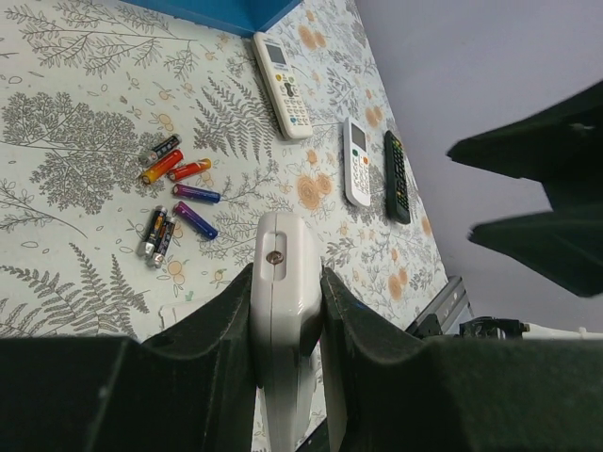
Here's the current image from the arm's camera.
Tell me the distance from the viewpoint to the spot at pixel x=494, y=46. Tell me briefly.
Looks like 66.3 cm.
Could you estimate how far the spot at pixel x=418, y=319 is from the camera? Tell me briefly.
60.0 cm.
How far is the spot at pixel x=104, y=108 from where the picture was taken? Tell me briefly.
Somewhere near 28.4 cm.
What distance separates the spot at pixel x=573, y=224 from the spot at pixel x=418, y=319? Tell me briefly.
The distance is about 46.0 cm.
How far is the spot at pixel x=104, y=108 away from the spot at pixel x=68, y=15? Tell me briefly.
7.6 cm or so.
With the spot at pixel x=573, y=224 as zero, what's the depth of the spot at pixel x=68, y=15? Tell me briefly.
Something like 11.0 cm.
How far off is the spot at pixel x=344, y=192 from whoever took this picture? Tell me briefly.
Its depth is about 52.3 cm.
